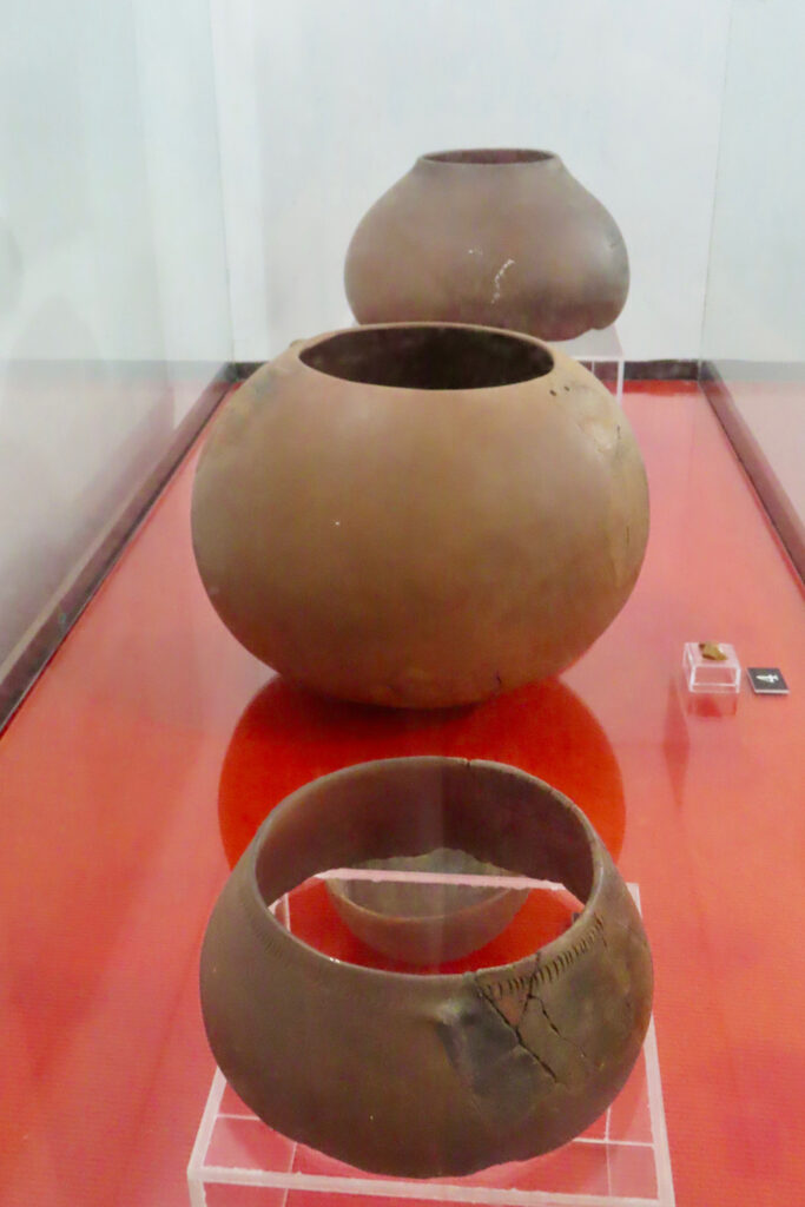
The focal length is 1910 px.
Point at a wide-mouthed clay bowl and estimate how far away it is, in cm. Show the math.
Pixel: (417, 1024)
Edges: (200, 970), (650, 993)
Span in pixels = √((650 − 200)² + (993 − 970)²) = 451 px
Physical span ≈ 21.6 cm
Depth = focal length × physical span ÷ span in pixels = 1910 × 21.6 ÷ 451 = 91.5 cm
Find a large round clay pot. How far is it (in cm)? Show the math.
Pixel: (420, 512)
Edges: (196, 522), (645, 501)
Span in pixels = √((645 − 196)² + (522 − 501)²) = 449 px
Physical span ≈ 29.4 cm
Depth = focal length × physical span ÷ span in pixels = 1910 × 29.4 ÷ 449 = 125.1 cm
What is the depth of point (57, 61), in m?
1.617
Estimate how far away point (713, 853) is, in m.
1.244
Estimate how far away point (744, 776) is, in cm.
132.3
